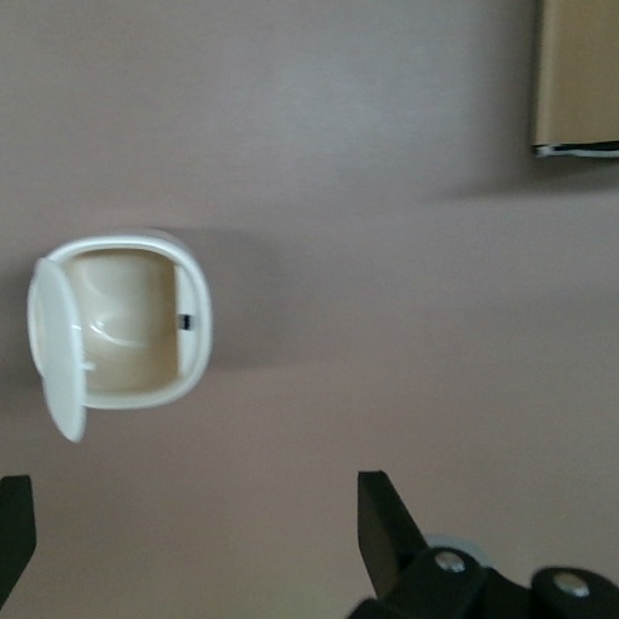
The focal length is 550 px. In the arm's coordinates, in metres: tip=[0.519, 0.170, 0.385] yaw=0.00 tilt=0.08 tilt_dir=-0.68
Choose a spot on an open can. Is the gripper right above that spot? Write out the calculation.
Open can: pixel (204, 322)
Going straight down, the gripper lands at: (203, 291)
Error right in the picture: about 0.000 m
Error up in the picture: about -0.024 m
Picture right, in the arm's axes = (cos(yaw), sin(yaw)) = (cos(0.00), sin(0.00)) = (1.000, 0.000)
Picture up, in the arm's axes = (-sin(yaw), cos(yaw)) = (0.000, 1.000)
Move = error right * picture right + error up * picture up = 0.000 * (1.000, 0.000) + (-0.024) * (0.000, 1.000) = (0.000, -0.024) m
New position = tip + move = (0.519, 0.170) + (0.000, -0.024) = (0.519, 0.146) m
Distance to move = sqrt(0.000^2 + (-0.024)^2) = 0.024 m
Lined up (within 0.02 m)? 0.024 >= 0.02, so no
